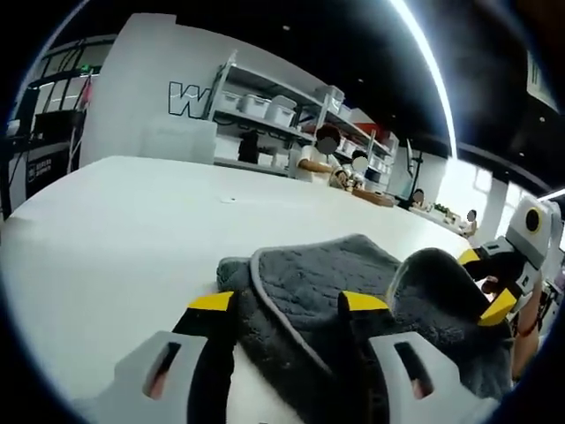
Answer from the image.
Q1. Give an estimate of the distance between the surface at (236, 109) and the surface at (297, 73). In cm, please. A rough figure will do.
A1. 143 cm

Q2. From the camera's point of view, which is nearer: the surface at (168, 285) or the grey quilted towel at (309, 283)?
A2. the surface at (168, 285)

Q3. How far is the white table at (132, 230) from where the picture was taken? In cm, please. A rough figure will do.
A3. 18 cm

